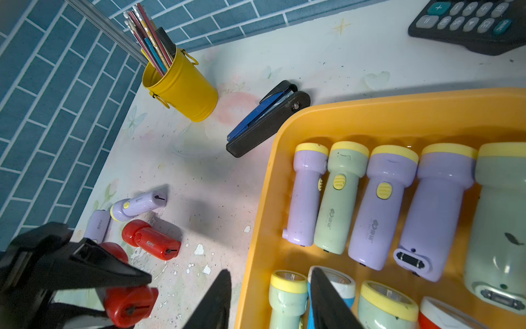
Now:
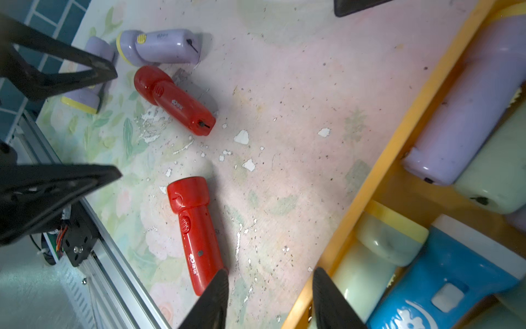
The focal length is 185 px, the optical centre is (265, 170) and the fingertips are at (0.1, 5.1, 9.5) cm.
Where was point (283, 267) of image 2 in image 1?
out of view
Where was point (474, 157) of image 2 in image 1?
[315, 226]
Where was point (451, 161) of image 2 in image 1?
[300, 232]
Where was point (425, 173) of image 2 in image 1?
[294, 243]
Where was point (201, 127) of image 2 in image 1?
[169, 253]
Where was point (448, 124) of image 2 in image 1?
[293, 210]
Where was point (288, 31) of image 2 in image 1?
[214, 171]
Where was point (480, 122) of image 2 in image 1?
[305, 205]
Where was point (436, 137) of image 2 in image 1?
[290, 220]
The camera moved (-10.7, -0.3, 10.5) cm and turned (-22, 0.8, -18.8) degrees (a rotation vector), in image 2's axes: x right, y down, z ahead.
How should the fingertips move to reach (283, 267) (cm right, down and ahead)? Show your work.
Match in image 1: out of view, so can't triangulate
Estimated depth ≈ 20.4 cm
Right of the camera ≈ 2.1 cm
Down from the camera ≈ 10.0 cm
From the fingertips = (right, down, depth) − fingertips = (2.1, 10.0, 20.4) − (0.1, 5.1, 9.5) = (2.0, 4.9, 10.9) cm
Between the fingers? no
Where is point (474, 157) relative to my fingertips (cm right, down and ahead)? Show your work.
Match in image 1: (315, 226)
Lens distortion: small
Corrected for the turn = (315, 226) rotated by (22, -0.8, 18.8) degrees = (301, 166)
Shift in x = 301 − 474 = -173 px
Pixels from centre = 301 − 265 = 36 px
Depth = (focal length × move right − pixels from centre × move ahead) ÷ shift = (185 × (-10.7) − 36 × 10.5) ÷ (-173) = (-1979.5 − 378) ÷ (-173) = -2357.5 ÷ (-173) = 13.6 cm
Right of the camera = (x − centre x) × depth ÷ focal length = (474 − 265) × 13.6 ÷ 185 = 15.4 cm
Down from the camera = (y − centre y) × depth ÷ focal length = (157 − 170) × 13.6 ÷ 185 = -1.0 cm
From the fingertips = (right, down, depth) − fingertips = (15.4, -1.0, 13.6) − (0.1, 5.1, 9.5) = (15.3, -6.1, 4.1) cm
Between the fingers? no
